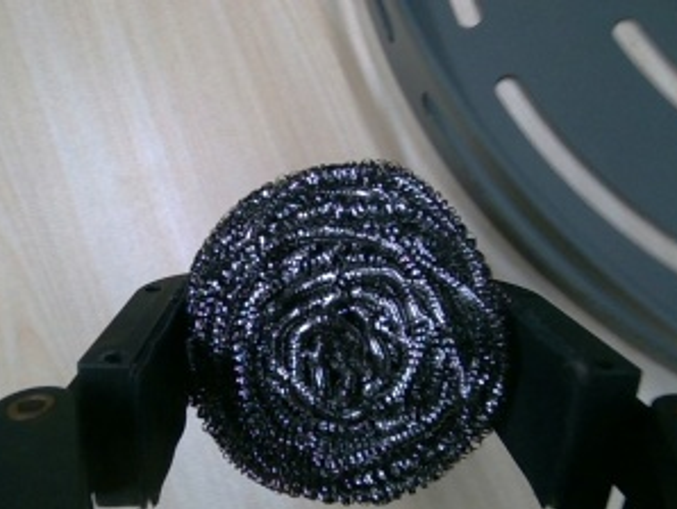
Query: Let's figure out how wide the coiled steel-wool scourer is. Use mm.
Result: 45mm
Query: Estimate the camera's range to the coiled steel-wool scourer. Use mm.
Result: 67mm
